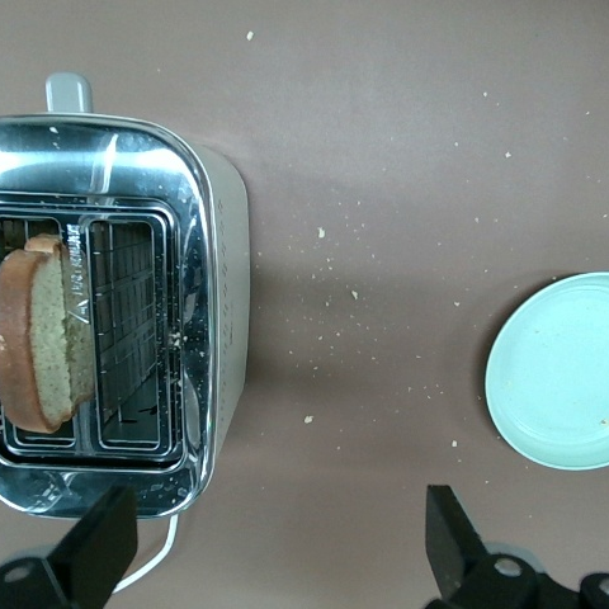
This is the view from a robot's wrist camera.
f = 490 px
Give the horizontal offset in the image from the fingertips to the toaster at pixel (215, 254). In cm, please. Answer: 5 cm left
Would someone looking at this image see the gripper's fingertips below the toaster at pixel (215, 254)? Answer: yes
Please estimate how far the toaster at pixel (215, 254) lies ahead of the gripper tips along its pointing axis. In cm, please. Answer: 13 cm
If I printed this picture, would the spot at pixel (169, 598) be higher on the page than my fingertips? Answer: no
